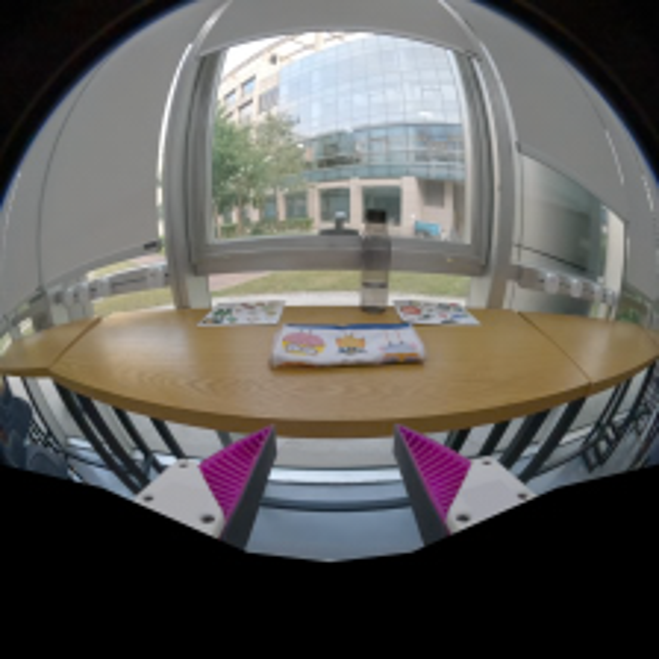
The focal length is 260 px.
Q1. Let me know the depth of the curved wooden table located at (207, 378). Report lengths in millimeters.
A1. roughly 392 millimeters

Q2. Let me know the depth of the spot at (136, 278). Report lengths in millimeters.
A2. roughly 674 millimeters

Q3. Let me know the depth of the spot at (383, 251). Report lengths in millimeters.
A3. roughly 559 millimeters

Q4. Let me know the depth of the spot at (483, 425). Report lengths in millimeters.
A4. roughly 320 millimeters

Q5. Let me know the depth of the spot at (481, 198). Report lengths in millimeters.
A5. roughly 590 millimeters

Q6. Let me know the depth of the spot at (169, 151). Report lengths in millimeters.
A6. roughly 472 millimeters

